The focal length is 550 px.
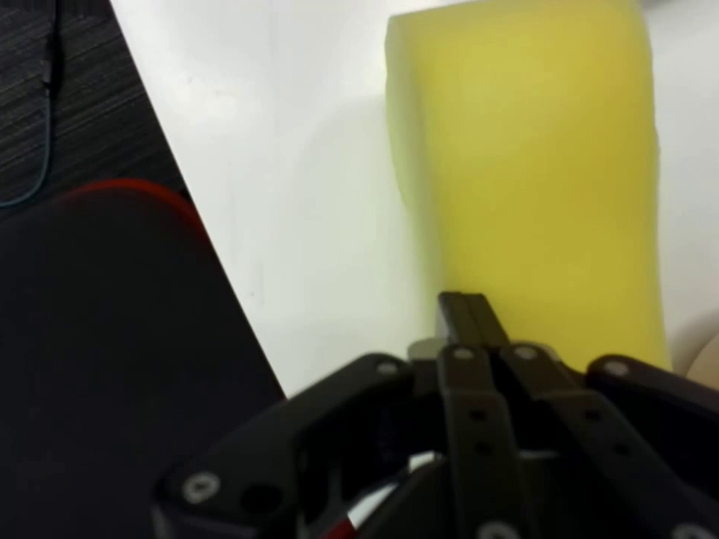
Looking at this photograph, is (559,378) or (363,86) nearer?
(559,378)

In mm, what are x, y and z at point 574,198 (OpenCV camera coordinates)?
(65, -22, 166)

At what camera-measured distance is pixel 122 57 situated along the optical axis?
36.64 inches

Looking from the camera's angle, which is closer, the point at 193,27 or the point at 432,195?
the point at 432,195

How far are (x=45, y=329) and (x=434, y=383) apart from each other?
520 millimetres

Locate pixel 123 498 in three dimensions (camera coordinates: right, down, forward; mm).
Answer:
(-240, 235, 564)

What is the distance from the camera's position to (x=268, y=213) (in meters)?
0.270

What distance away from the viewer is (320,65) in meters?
0.267

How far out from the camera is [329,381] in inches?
4.58

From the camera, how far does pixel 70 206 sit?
1.746ft

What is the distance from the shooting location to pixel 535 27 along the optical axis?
0.535 ft

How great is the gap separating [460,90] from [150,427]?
0.513 metres

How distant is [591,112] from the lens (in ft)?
0.537

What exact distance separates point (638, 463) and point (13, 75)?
1.086m

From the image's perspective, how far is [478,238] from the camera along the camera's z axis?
167 millimetres

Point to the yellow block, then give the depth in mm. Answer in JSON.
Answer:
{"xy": [547, 172], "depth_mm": 166}

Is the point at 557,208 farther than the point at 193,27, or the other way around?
the point at 193,27

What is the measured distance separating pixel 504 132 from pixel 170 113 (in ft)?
0.544
